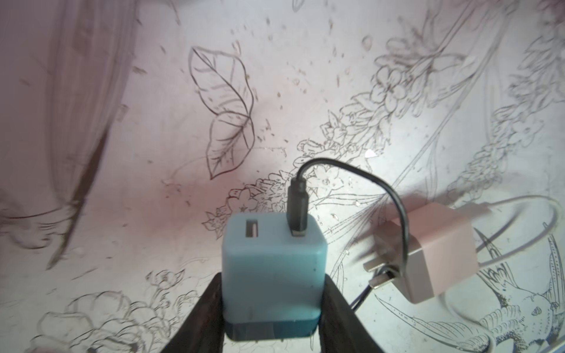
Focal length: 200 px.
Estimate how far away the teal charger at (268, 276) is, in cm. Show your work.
True size ≈ 3.8 cm
Opposite edges: (221, 276), (324, 276)
Size in pixels = 324 - 221 = 103 px
Distance = focal length × true size / size in pixels = 200 × 3.8 / 103 = 7.4 cm
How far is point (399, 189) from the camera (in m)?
0.129
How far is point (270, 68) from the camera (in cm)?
10.7
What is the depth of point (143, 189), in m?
0.116
